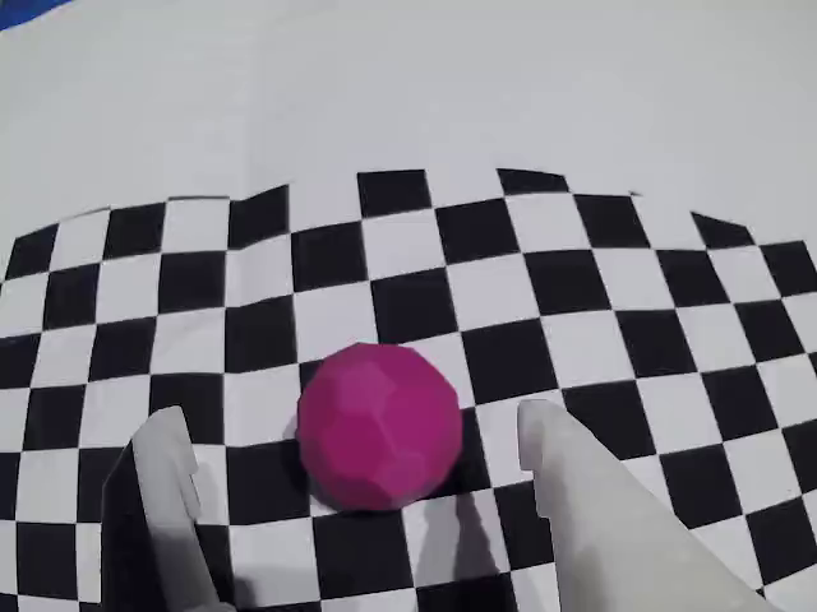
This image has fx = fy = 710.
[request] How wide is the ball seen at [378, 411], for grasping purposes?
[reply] 0.032 meters
